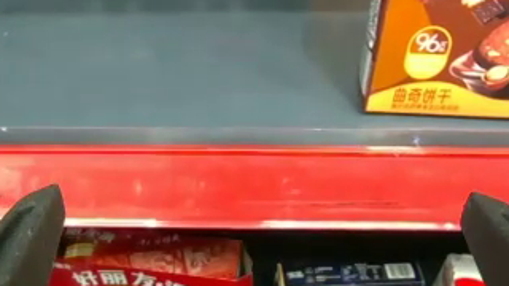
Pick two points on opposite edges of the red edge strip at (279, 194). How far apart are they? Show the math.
Actual size ≈ 4.1 cm
Opposite edges: (279, 228), (280, 148)
Apparent size = √((280 − 279)² + (228 − 148)²) = 80 px
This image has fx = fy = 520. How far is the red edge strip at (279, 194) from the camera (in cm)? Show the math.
Distance = focal length × actual size ÷ apparent size = 520 × 4.1 ÷ 80 = 26.6 cm
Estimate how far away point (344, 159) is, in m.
0.246
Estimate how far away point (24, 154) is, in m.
0.255
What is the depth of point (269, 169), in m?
0.250
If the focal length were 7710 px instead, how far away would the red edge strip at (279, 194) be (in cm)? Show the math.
Distance = focal length × actual size ÷ apparent size = 7710 × 4.1 ÷ 80 = 395.1 cm
